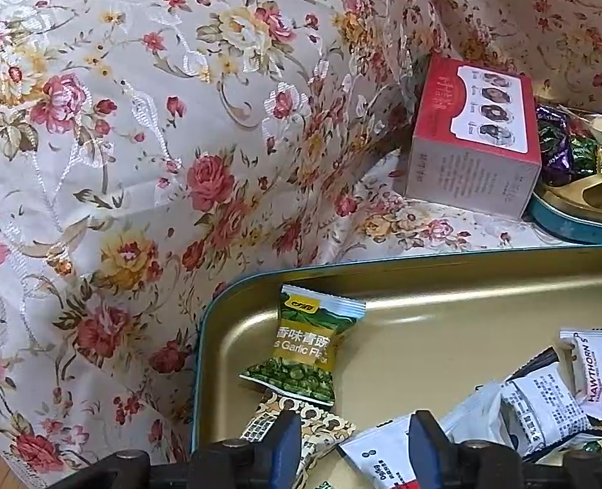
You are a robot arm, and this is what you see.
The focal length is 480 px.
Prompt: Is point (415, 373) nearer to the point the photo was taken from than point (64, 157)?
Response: no

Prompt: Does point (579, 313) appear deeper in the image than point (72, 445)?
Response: yes

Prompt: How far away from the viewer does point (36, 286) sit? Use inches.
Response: Close to 6.3 in.

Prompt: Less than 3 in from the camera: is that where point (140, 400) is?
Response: no

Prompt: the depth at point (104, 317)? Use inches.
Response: It's 7.3 in away.

